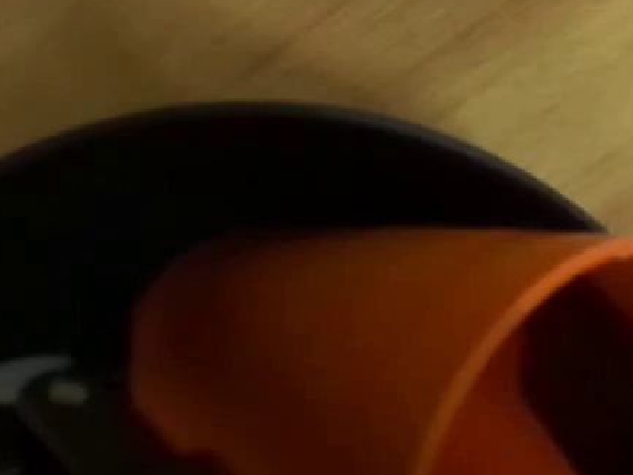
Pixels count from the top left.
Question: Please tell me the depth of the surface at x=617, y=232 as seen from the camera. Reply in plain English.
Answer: It's 243 mm away.

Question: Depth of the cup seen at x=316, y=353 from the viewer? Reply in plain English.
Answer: 155 mm from the camera.

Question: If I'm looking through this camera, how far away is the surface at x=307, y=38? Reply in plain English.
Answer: 219 mm or so.

